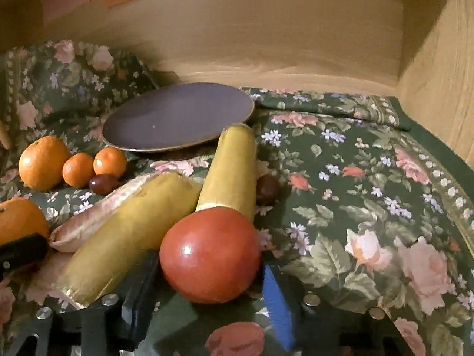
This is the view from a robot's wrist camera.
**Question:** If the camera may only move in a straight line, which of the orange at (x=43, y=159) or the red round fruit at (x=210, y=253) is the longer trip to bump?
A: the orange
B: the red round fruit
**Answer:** A

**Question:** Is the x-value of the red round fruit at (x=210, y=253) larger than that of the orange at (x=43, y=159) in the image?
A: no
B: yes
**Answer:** B

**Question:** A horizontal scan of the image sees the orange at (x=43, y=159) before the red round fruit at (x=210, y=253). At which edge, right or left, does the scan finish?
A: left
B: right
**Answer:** B

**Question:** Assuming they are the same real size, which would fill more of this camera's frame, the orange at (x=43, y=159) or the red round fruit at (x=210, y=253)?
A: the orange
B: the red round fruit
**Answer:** B

